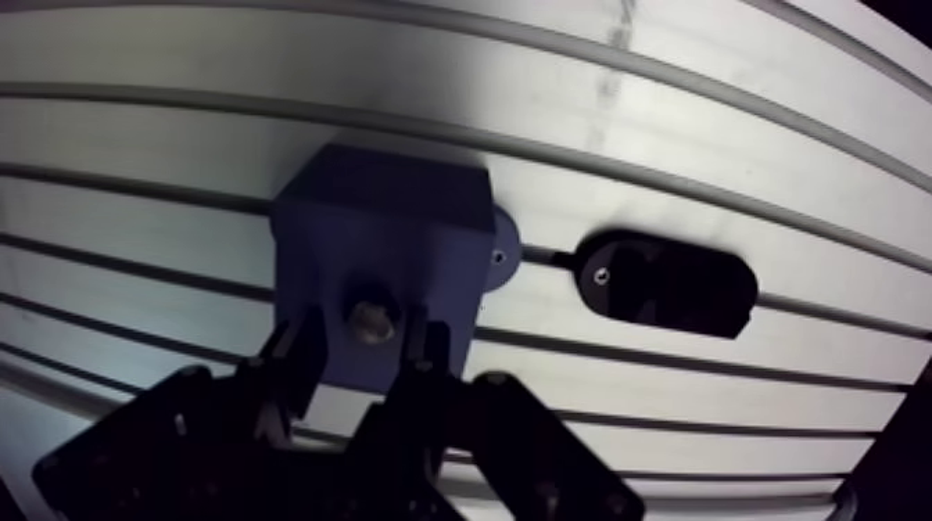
Does the black oblong fixture at 655,281 surpass 0.069 m in width?
(A) Yes (B) No
Answer:
B
Tell me how far into the scene the black oblong fixture at 655,281 sits, measured from the camera.
(A) 0.464 m (B) 0.245 m
Answer:
B
